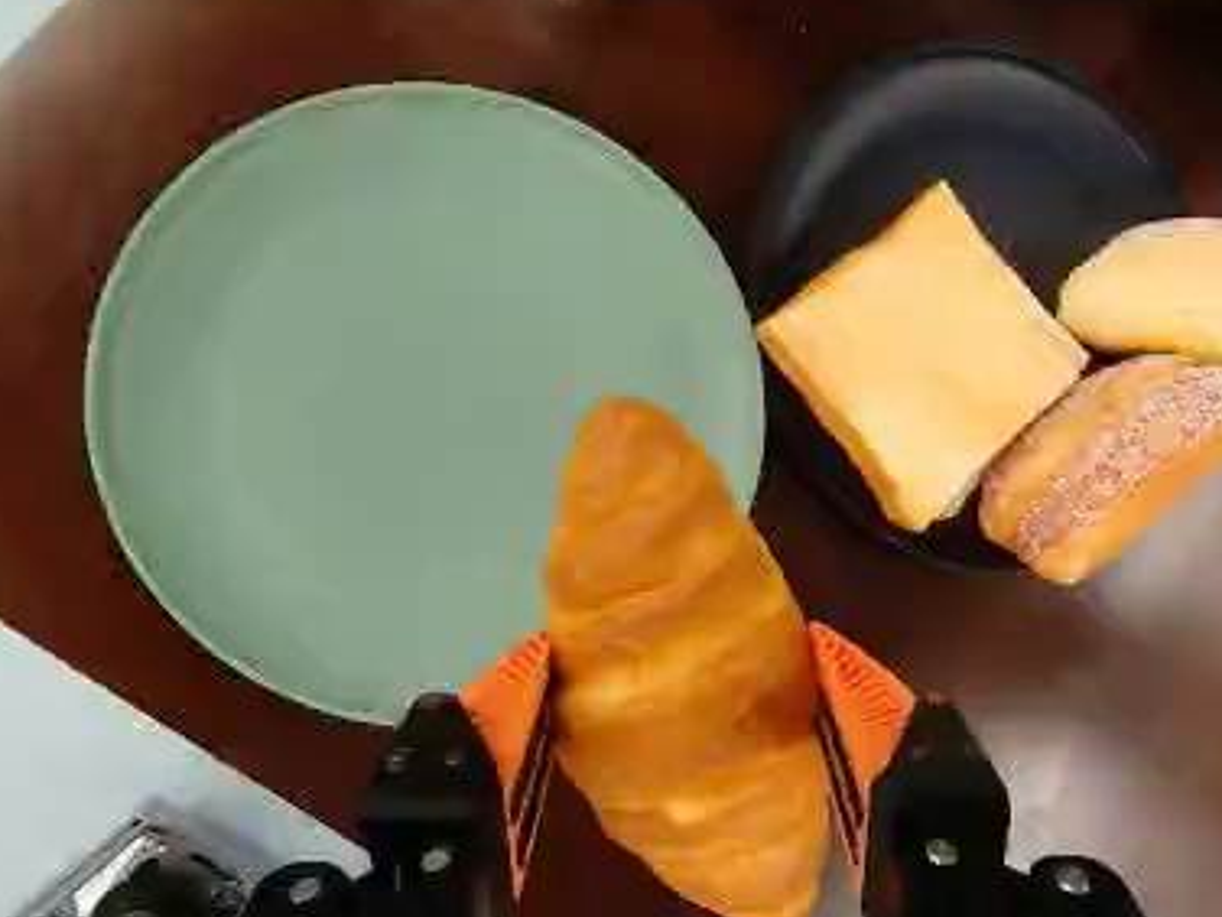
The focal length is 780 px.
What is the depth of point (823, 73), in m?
0.367
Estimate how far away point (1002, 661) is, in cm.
38.2
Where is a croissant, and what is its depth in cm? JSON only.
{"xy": [671, 612], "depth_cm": 16.5}
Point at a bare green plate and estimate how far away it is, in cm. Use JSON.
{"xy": [362, 326], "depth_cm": 30.9}
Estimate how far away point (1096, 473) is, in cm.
32.4
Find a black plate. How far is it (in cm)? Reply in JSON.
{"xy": [1038, 157], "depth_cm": 38.8}
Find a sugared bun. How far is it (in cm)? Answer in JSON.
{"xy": [1142, 427], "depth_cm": 32.7}
